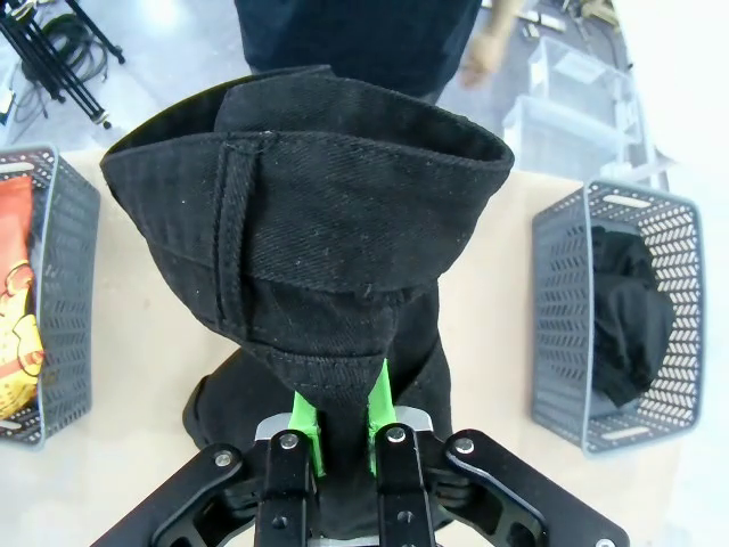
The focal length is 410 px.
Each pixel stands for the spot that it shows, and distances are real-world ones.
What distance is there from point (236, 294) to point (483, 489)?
0.263 feet

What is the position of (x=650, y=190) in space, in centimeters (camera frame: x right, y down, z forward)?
(34.2, -11.0, 40.0)

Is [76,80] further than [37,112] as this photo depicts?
No

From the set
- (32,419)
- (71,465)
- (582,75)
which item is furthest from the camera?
(582,75)

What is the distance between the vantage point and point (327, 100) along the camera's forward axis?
0.331ft

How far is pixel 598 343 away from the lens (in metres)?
0.42

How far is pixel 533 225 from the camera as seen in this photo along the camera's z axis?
0.50 m

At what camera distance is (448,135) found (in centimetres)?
11.2

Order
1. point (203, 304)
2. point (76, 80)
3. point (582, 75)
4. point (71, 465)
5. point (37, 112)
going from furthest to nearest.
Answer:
point (582, 75) → point (37, 112) → point (76, 80) → point (71, 465) → point (203, 304)

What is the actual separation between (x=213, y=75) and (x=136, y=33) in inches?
17.97

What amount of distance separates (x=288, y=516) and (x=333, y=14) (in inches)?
19.51

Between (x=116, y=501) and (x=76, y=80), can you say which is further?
(x=76, y=80)

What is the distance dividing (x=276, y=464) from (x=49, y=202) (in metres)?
0.37

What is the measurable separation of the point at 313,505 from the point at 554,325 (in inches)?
16.82

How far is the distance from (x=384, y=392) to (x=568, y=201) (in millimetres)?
397

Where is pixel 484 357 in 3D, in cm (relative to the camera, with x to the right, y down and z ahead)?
(14.8, 9.0, 48.4)

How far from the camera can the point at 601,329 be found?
408 mm

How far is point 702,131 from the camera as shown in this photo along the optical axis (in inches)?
23.78

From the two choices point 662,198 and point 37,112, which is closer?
point 662,198

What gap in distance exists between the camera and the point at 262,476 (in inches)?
3.68

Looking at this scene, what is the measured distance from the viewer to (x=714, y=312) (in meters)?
1.26

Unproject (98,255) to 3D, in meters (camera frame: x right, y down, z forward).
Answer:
(-0.315, -0.033, 0.425)

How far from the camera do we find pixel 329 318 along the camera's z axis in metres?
0.10
